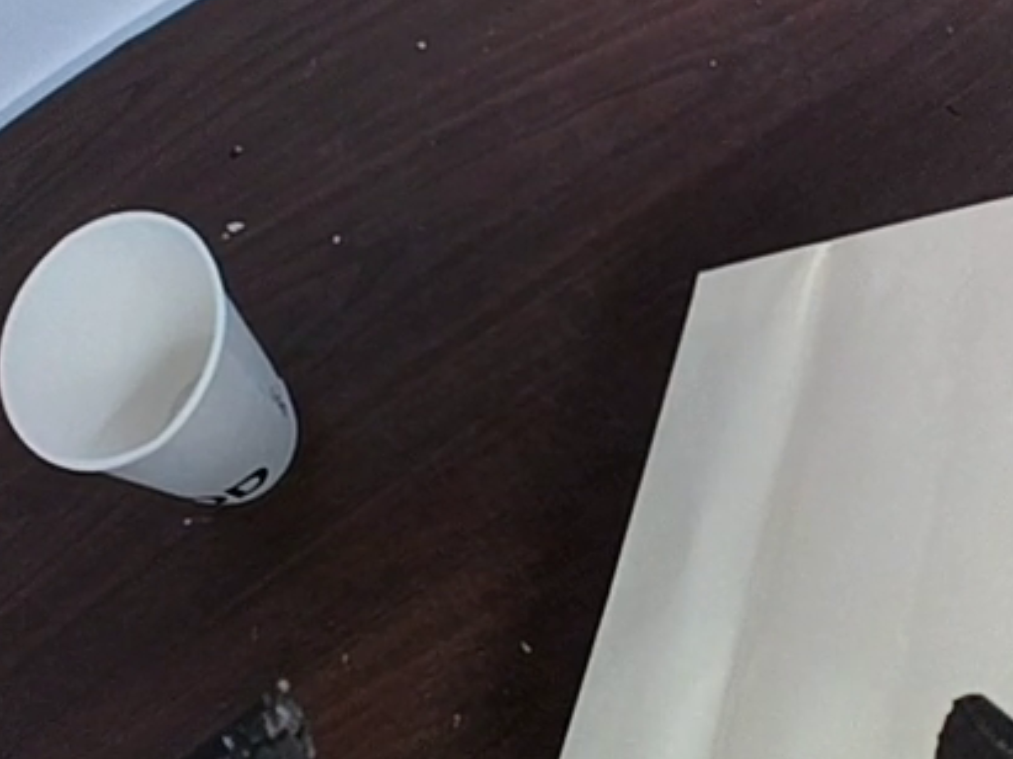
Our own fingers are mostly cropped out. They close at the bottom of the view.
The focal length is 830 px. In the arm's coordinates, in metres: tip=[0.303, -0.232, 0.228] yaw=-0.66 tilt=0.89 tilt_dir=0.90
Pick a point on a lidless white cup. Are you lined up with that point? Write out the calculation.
Lidless white cup: pixel (136, 375)
Where the gripper would land if lowered straight down: (609, 720)
Error right in the picture ≈ -0.190 m
Error up in the picture ≈ 0.114 m
Picture right, in the arm's axes = (cos(yaw), sin(yaw)) = (cos(-0.66), sin(-0.66)) = (0.790, -0.613)
Picture up, in the arm's axes = (-sin(yaw), cos(yaw)) = (0.613, 0.790)
Move = error right * picture right + error up * picture up = -0.190 * (0.790, -0.613) + 0.114 * (0.613, 0.790) = (-0.080, 0.207) m
Goal = tip + move = (0.303, -0.232) + (-0.080, 0.207) = (0.223, -0.025) m
Distance to move = sqrt((-0.080)^2 + 0.207^2) = 0.222 m
Lined up (within 0.02 m)? 0.222 >= 0.02, so no
